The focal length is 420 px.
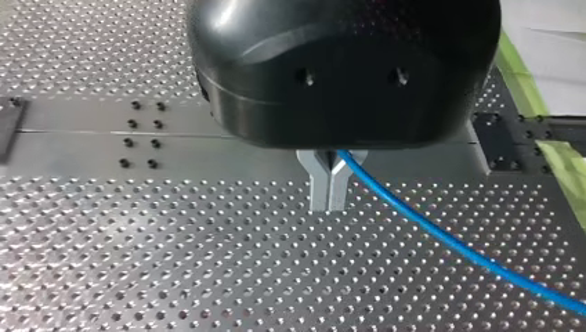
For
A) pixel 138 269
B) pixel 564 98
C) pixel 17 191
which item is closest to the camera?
pixel 138 269

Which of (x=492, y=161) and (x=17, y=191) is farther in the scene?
(x=492, y=161)

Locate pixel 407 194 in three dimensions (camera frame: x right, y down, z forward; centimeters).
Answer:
(13.2, 1.8, 50.6)

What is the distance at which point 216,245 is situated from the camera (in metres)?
0.44

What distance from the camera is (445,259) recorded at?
0.46m

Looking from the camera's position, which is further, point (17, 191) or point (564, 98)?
point (564, 98)

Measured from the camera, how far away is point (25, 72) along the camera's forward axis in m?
0.55

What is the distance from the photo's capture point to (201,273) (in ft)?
1.39

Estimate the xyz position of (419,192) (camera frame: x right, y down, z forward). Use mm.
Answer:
(147, 17, 509)

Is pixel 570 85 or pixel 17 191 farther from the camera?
pixel 570 85

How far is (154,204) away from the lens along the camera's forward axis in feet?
1.51

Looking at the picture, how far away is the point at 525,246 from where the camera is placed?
48.4cm

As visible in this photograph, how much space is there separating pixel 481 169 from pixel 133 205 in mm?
426

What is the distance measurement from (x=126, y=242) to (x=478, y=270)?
37.5cm

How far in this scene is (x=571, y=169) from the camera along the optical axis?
1.831ft

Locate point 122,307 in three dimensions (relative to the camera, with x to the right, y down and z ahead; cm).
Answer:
(-16.4, 12.1, 39.5)

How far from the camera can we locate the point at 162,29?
24.52 inches

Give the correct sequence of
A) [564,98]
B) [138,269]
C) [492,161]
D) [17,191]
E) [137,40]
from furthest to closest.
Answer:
[564,98], [137,40], [492,161], [17,191], [138,269]

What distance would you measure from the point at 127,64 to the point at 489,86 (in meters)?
0.53

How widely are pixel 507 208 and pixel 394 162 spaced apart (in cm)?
14.5

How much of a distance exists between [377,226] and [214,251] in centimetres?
18.3

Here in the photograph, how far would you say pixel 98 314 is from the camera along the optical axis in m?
0.39

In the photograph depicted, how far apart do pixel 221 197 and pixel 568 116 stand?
0.52 metres
